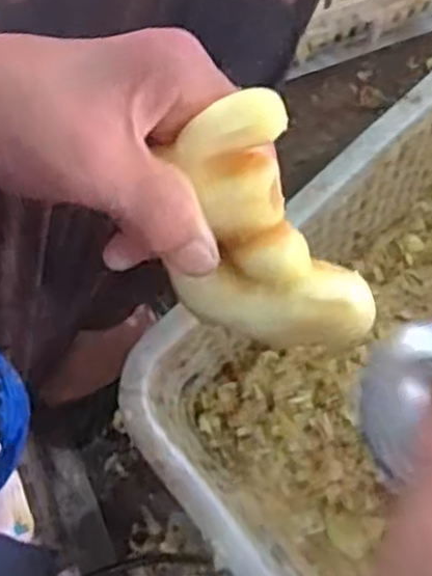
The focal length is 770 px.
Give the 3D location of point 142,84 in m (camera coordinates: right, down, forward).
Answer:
(-0.027, -0.074, 0.276)

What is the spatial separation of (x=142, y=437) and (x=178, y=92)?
0.738ft

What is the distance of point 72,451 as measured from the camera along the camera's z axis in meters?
0.73

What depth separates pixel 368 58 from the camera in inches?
30.63

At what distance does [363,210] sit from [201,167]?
31.7 centimetres

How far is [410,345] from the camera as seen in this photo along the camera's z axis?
273 millimetres

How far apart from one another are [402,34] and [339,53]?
2.84 inches

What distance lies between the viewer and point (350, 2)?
686 mm

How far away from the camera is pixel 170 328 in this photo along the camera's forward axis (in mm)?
456

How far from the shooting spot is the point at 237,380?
64.6cm

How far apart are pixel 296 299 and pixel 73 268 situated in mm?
180

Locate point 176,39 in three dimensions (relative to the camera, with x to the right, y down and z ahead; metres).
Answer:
(-0.015, -0.093, 0.280)

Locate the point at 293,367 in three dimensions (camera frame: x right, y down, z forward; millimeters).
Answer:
(63, 61, 634)

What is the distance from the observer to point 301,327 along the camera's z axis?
1.045ft

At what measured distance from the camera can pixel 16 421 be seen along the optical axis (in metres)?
0.38

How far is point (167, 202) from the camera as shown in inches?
10.61

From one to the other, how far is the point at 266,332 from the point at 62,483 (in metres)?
0.45
